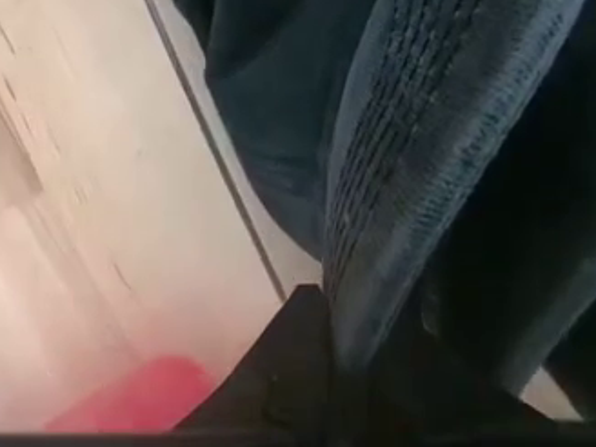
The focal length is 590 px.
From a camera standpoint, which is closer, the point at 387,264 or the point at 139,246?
the point at 387,264

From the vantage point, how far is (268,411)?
6.2 centimetres

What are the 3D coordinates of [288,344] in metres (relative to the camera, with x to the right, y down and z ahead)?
(-0.001, 0.016, 0.078)

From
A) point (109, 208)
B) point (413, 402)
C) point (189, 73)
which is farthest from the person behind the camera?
point (109, 208)

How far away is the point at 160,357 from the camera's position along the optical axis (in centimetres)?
28.7

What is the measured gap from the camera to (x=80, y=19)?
24.0 cm

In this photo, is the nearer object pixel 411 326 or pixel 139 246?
pixel 411 326

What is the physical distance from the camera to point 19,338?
296 mm

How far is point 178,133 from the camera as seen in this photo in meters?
0.249

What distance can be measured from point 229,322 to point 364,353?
200mm

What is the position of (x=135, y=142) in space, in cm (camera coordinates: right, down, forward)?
(-7.1, -3.5, 25.3)

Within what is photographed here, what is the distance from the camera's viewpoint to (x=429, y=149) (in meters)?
0.080

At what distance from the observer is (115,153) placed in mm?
257

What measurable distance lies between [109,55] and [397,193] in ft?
0.643

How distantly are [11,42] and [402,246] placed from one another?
230 mm

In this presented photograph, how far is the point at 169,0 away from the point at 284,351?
195 mm

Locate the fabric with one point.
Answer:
[460, 153]

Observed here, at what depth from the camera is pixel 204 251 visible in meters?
0.266
